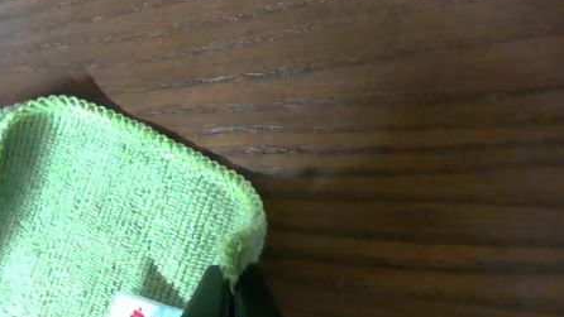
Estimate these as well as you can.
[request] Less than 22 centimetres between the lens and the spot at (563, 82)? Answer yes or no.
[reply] yes
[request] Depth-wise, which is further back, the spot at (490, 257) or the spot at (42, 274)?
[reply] the spot at (42, 274)
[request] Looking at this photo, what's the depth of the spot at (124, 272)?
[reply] about 10.6 centimetres
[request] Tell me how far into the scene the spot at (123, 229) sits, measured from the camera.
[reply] about 10.7 centimetres
